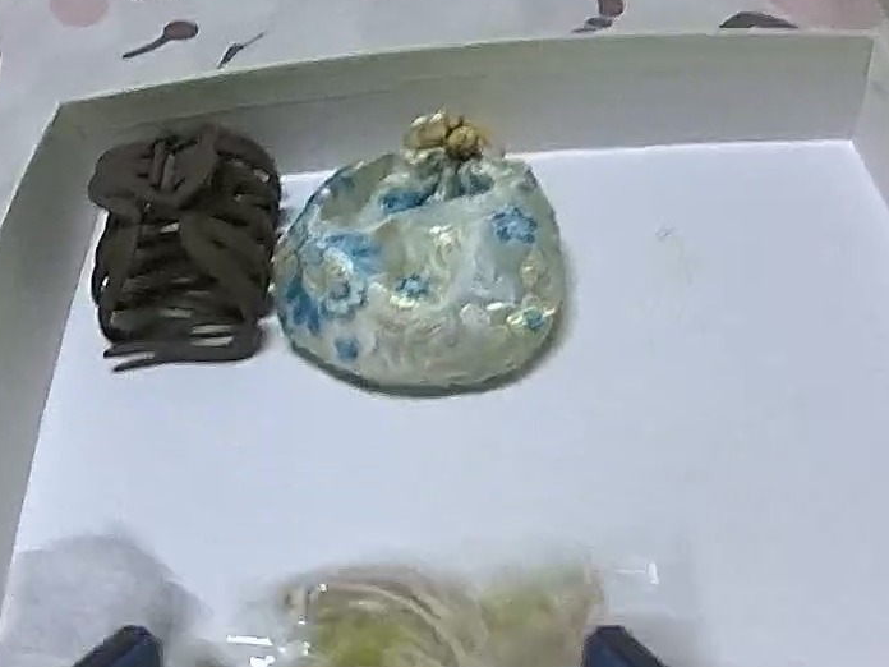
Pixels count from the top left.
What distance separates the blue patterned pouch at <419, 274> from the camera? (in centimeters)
The blue patterned pouch at <419, 274> sits about 27.8cm away.
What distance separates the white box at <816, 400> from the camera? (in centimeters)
The white box at <816, 400> sits about 26.7cm away.
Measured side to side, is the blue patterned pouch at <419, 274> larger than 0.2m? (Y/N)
N
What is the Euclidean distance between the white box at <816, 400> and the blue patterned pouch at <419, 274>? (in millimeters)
Roughly 126mm in a straight line.
